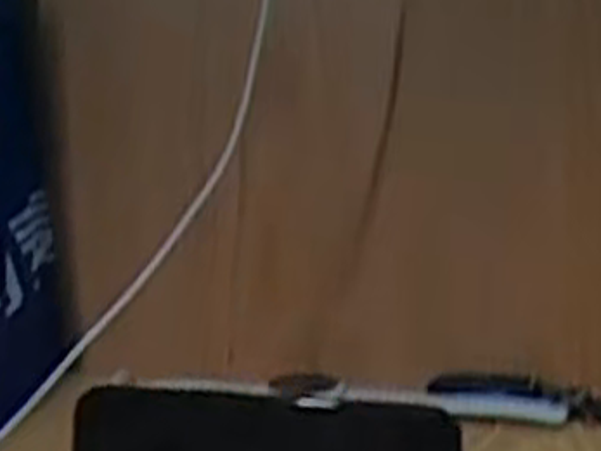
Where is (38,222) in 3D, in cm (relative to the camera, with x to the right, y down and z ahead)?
(-14.7, -0.1, 73.1)

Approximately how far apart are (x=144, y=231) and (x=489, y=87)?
0.416 meters

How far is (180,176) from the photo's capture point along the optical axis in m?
0.784

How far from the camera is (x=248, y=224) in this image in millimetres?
726

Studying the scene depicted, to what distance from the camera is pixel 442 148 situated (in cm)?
57.6

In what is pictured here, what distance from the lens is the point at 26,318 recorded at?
703 millimetres

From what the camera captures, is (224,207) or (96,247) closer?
(224,207)

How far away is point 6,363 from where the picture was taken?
65.9 centimetres

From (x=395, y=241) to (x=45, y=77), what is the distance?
22.5 cm

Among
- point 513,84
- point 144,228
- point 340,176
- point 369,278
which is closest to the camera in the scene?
point 513,84

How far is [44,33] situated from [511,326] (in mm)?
311

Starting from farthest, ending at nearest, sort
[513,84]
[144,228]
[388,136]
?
[144,228] → [388,136] → [513,84]

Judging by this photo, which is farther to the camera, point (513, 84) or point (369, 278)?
point (369, 278)

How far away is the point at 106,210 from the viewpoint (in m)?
0.861

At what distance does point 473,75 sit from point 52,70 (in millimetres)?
342

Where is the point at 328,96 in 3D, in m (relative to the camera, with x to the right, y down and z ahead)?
(0.012, -0.058, 0.591)

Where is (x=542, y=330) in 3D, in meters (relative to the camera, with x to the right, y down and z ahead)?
(0.137, 0.059, 0.745)

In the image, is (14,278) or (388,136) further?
(14,278)

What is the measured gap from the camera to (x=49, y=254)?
0.743m

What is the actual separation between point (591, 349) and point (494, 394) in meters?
0.134

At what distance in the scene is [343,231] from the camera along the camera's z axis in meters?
0.705

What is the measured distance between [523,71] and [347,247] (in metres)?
0.271

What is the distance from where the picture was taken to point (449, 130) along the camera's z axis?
556 mm
